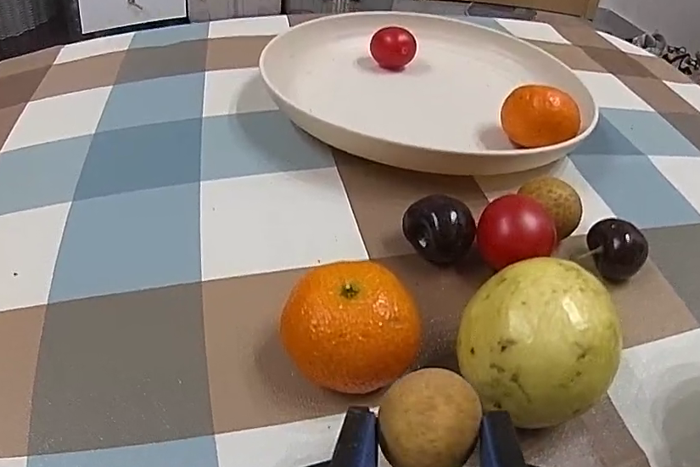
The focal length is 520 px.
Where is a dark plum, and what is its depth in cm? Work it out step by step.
Location: (439, 230)
Edges: (415, 202), (469, 256)
Size in pixels = sqrt((469 - 415)^2 + (256 - 202)^2) = 76 px
Actual size: about 3.4 cm
Distance from the camera = focal length * actual size / size in pixels = 520 * 3.4 / 76 = 23.3 cm
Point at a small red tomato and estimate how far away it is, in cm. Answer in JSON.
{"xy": [394, 47], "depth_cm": 35.3}
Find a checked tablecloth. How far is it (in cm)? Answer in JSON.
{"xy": [19, 234], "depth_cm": 20.7}
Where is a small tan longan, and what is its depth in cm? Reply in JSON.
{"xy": [430, 423], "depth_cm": 12.0}
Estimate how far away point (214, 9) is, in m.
1.52
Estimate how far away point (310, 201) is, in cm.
25.7
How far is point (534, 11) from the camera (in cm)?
267.7
